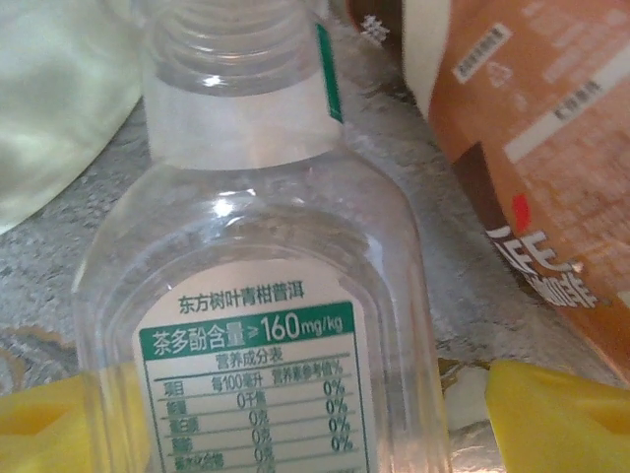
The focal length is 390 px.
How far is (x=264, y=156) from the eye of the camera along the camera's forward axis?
4.04 inches

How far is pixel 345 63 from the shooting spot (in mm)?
111

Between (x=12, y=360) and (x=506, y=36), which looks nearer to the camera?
(x=506, y=36)

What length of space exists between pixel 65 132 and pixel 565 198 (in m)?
0.110

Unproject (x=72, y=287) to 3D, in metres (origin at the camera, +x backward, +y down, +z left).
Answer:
(-0.112, 0.015, 0.073)

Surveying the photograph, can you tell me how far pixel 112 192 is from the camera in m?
0.113

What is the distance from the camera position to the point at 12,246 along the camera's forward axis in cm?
11.3

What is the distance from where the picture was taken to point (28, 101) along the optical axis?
8.0 centimetres

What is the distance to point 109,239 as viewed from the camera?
108mm

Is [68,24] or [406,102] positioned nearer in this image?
[68,24]

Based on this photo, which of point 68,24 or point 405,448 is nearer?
point 68,24

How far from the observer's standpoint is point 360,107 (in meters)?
0.110

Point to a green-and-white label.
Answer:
[258,340]

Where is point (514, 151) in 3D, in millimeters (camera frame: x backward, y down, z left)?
(-66, -15, -33)

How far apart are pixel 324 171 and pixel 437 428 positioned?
78 mm

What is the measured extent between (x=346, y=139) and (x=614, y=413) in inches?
3.37

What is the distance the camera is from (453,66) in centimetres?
7.2
